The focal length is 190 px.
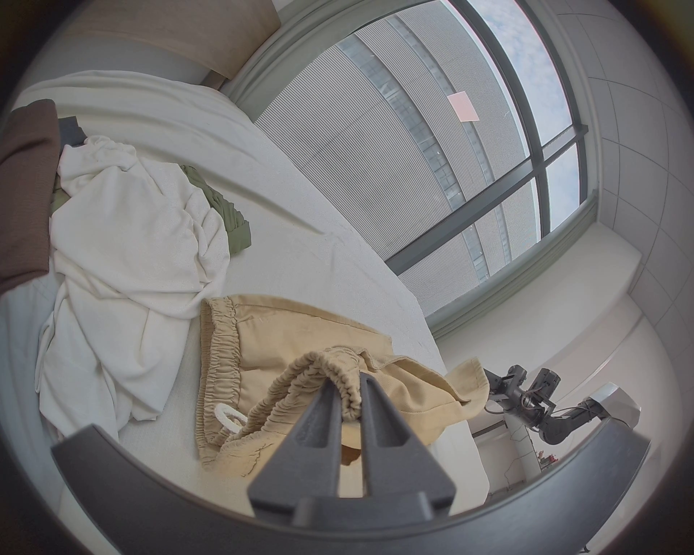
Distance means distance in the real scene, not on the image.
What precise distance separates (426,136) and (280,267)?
123.0cm

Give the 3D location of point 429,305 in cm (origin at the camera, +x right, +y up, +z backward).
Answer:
(80.2, -26.6, -172.7)

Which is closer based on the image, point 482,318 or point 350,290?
point 350,290

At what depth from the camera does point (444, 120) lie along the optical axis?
2.844 ft

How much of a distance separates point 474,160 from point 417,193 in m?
0.509

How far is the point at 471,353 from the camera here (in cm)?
160.1

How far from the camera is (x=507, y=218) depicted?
1.232 m

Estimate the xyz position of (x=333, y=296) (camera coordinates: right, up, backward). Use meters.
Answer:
(-0.030, -0.039, -0.405)

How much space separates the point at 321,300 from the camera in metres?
0.361

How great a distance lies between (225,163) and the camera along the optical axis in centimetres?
32.2

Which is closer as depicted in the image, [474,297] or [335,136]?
[335,136]

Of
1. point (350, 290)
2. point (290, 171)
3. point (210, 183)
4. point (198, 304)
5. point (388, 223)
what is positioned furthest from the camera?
point (388, 223)

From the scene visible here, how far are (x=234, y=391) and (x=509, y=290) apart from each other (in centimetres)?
216.1

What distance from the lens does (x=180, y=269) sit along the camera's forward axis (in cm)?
12.7

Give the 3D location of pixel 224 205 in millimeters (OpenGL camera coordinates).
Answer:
(-169, 101, -219)

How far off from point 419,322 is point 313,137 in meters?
1.255

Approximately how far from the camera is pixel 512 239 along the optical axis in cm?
135.8

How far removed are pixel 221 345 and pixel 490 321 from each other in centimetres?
218.7

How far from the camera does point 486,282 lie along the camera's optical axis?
1475mm

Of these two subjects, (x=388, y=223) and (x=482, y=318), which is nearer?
(x=388, y=223)

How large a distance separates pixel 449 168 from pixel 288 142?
1.050 meters

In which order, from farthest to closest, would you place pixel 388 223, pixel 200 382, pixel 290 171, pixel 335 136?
pixel 388 223
pixel 335 136
pixel 290 171
pixel 200 382

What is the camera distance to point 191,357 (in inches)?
5.08
